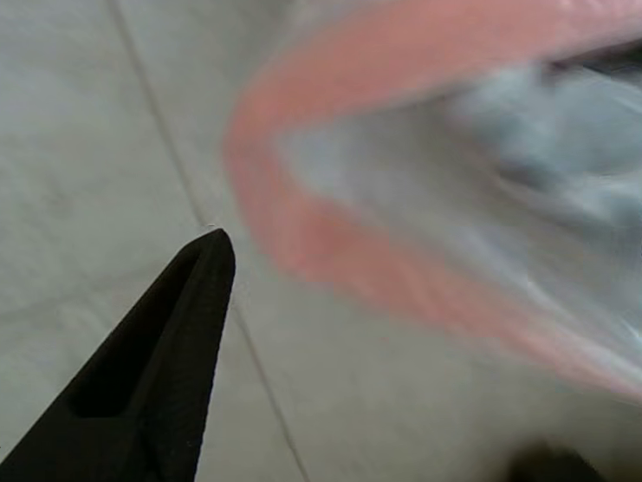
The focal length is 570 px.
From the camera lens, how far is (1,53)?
1.157ft

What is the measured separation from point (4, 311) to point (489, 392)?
39.2 cm

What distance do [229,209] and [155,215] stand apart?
4.8 cm

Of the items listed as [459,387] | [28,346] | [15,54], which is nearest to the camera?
[15,54]

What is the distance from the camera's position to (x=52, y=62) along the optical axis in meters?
0.359

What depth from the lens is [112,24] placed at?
0.358 m

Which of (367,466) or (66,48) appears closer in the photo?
(66,48)

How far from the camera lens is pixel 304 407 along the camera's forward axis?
1.534 feet

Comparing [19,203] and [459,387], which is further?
[459,387]

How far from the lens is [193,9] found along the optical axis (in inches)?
14.29

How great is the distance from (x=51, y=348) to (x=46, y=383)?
0.029 metres

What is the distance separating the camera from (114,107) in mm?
373

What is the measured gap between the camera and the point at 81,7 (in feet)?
1.157

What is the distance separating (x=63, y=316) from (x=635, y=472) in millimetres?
586

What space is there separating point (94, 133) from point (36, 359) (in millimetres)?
165

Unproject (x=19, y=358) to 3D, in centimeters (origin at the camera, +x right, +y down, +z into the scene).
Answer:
(-20.6, 8.2, 41.2)

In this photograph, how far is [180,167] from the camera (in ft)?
1.284

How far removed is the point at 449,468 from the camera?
525mm

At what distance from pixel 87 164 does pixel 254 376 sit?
195 mm

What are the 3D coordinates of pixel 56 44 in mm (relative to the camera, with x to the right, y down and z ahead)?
(-153, -114, 356)

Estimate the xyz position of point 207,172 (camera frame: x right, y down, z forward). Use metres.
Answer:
(-0.075, -0.046, 0.395)

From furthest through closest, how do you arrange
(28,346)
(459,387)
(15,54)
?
1. (459,387)
2. (28,346)
3. (15,54)

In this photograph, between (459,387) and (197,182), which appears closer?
(197,182)
